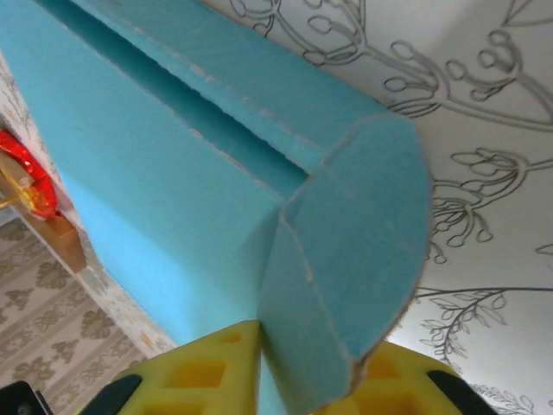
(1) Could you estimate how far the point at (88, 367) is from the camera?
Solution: 66.3 centimeters.
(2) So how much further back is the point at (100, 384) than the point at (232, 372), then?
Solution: 59.4 centimeters.
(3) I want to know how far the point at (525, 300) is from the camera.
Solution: 7.9 centimeters.
